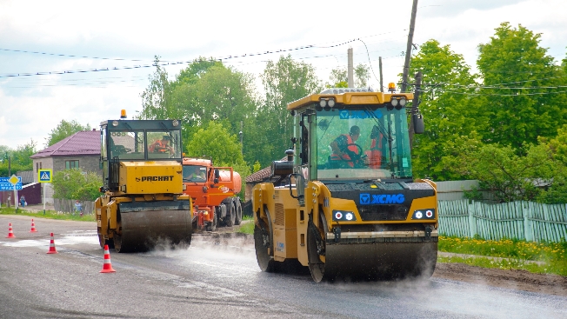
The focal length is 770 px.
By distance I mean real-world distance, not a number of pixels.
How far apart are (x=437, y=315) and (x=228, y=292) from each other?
3.55 meters

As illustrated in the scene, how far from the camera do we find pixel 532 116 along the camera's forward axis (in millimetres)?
42000

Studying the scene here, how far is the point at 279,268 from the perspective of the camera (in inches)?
548

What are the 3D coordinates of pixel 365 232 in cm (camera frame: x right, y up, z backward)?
(115, -102, -1070)

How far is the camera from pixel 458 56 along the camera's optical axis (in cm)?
4341

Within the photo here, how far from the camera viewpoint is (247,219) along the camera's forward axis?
126 ft

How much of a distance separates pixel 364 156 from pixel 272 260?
3.11 metres

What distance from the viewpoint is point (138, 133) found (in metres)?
19.5

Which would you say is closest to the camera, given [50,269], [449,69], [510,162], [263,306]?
[263,306]

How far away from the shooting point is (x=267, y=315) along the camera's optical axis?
891 centimetres

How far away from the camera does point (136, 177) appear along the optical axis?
61.2 ft

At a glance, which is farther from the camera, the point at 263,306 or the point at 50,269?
the point at 50,269

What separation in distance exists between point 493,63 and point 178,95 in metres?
41.4

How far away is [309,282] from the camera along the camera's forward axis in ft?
39.2

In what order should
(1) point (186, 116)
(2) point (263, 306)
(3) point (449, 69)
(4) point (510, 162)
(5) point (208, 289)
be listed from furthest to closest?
(1) point (186, 116), (3) point (449, 69), (4) point (510, 162), (5) point (208, 289), (2) point (263, 306)

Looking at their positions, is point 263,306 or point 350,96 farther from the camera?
point 350,96

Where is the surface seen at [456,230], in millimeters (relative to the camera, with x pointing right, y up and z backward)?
(5585, -2296, -24641)

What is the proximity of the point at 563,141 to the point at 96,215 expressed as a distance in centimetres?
2347

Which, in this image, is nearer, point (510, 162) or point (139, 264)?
point (139, 264)

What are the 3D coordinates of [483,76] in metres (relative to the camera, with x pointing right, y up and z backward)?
(11.69, 4.87, -44.62)

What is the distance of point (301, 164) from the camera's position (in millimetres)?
12133

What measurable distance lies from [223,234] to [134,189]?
8189mm

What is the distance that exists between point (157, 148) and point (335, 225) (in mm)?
9915
